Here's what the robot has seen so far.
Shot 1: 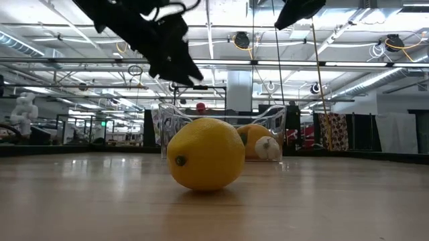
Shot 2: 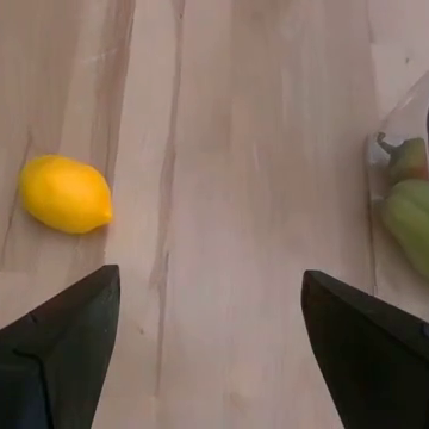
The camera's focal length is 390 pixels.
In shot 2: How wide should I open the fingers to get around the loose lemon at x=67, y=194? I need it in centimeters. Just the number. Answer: 6.6
